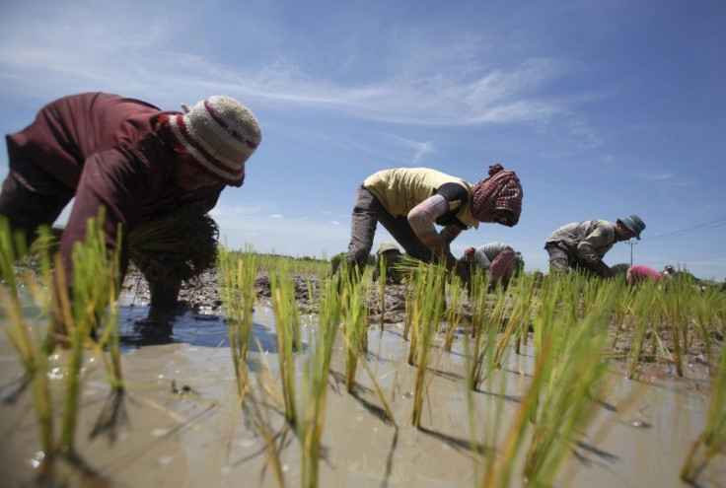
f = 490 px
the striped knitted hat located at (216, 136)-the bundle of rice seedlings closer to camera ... The striped knitted hat.
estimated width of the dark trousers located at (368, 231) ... 0.36 metres.
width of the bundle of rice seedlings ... 0.23 metres.
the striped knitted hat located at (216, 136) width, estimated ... 0.24 metres.
